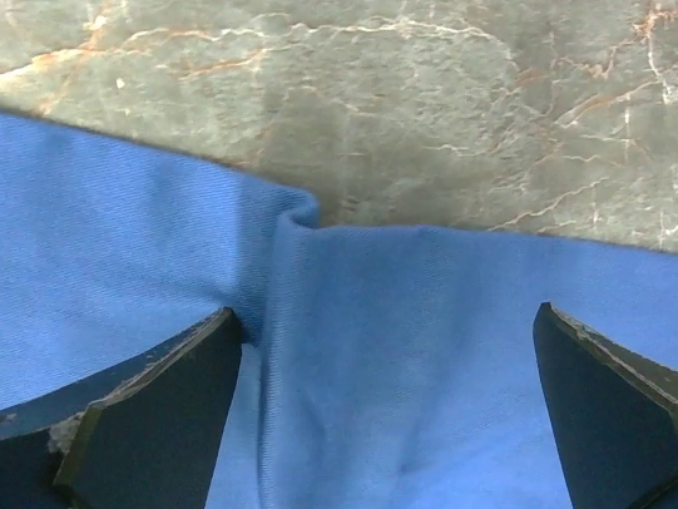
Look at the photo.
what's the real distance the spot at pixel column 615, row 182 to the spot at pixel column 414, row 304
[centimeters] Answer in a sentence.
distance from the spot at pixel column 615, row 182 to the spot at pixel column 414, row 304 is roughly 7.2 cm
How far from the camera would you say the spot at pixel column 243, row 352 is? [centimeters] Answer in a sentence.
The estimated depth of the spot at pixel column 243, row 352 from the camera is 15.8 cm.
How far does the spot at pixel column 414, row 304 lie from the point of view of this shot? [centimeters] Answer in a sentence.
Looking through the camera, the spot at pixel column 414, row 304 is about 15.8 cm away.
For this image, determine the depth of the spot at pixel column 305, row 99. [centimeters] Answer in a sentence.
Looking through the camera, the spot at pixel column 305, row 99 is about 14.5 cm away.
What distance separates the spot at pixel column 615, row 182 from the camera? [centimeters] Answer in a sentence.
The distance between the lens and the spot at pixel column 615, row 182 is 15.8 cm.
